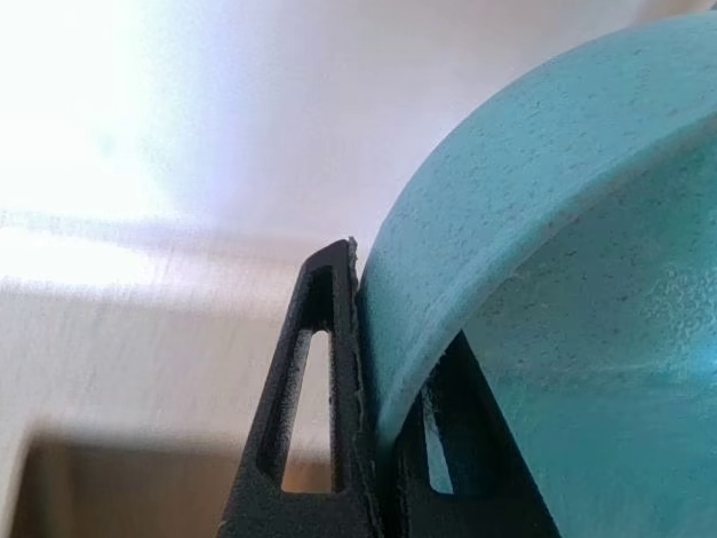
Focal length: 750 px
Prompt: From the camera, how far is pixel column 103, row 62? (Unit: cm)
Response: Around 35.6 centimetres

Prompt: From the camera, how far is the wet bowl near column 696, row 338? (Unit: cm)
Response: Around 16.4 centimetres

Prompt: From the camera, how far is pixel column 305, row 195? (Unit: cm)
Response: Around 43.1 centimetres

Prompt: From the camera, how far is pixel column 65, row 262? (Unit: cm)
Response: Around 43.6 centimetres

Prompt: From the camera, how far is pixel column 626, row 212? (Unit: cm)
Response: Around 15.0 centimetres

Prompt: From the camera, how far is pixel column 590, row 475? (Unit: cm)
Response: Around 16.2 centimetres

